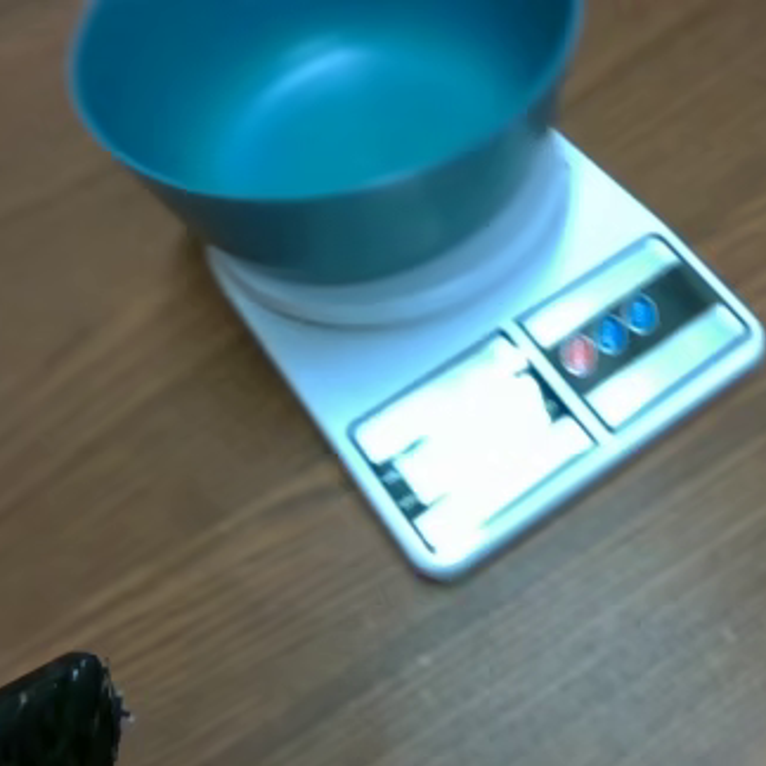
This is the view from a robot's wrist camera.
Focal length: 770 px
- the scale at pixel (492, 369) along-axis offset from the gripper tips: 18cm
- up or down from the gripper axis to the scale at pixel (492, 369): down
